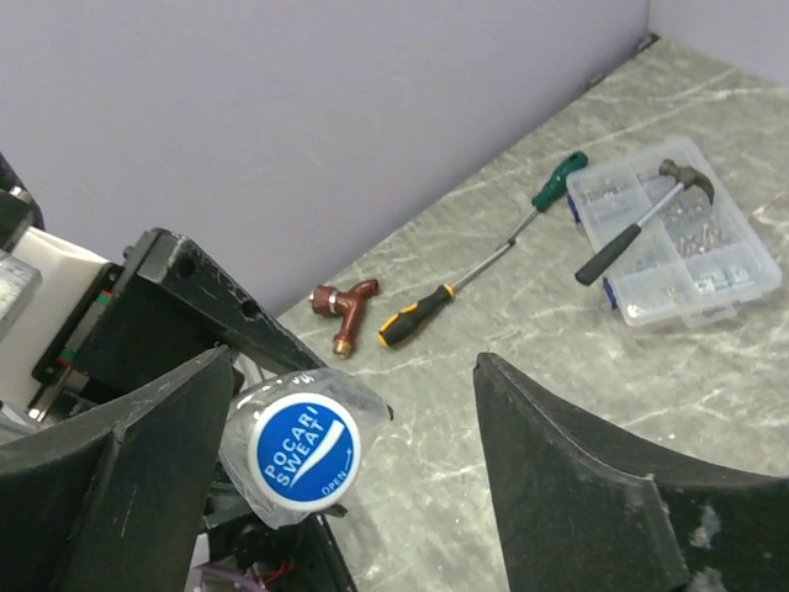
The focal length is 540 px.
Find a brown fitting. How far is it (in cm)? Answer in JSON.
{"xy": [344, 308], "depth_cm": 66.9}
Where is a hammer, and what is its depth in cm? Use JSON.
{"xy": [640, 222], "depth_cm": 53.2}
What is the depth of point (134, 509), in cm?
9.2
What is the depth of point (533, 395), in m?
0.105
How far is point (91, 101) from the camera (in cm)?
49.2
